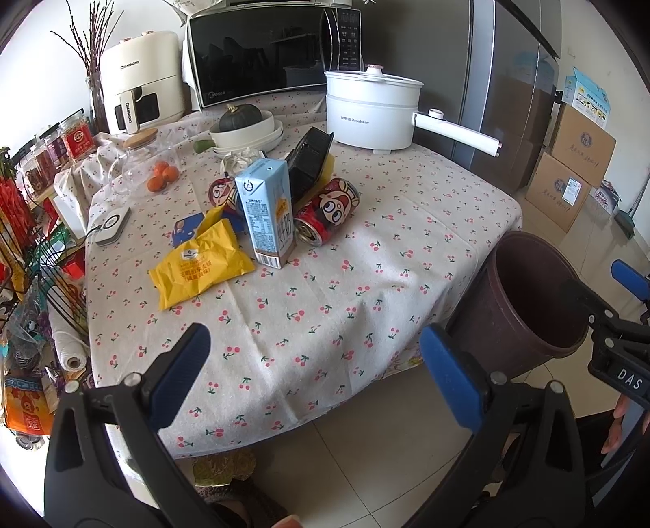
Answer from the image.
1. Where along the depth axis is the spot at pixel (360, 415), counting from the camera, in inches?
Approximately 17.1 inches
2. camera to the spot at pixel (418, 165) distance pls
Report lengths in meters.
Approximately 0.485 meters
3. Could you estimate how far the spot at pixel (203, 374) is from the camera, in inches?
Approximately 8.1 inches
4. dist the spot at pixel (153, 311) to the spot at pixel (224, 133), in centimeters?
Approximately 38.1 centimeters
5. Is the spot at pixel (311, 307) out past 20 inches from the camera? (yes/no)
No
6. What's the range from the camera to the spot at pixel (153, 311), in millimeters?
Approximately 254 millimeters
